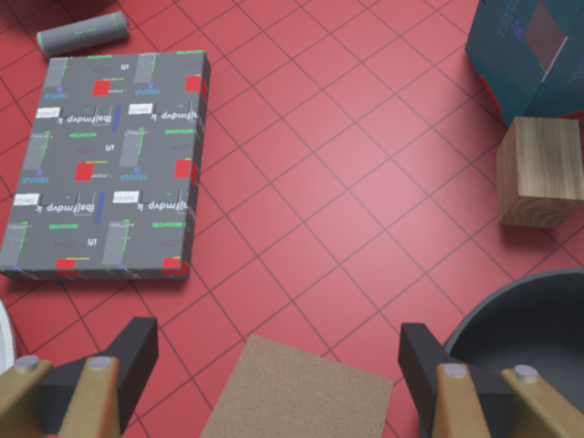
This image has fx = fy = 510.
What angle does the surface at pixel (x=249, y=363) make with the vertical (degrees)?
63
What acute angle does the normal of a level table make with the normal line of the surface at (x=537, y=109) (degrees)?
90
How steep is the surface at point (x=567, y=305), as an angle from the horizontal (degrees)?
86
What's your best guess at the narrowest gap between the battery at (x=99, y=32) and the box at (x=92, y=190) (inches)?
0.6
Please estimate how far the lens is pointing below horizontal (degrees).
66
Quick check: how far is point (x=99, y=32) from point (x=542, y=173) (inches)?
12.5
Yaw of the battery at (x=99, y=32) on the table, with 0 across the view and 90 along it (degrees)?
14
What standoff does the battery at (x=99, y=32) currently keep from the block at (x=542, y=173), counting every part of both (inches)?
10.9
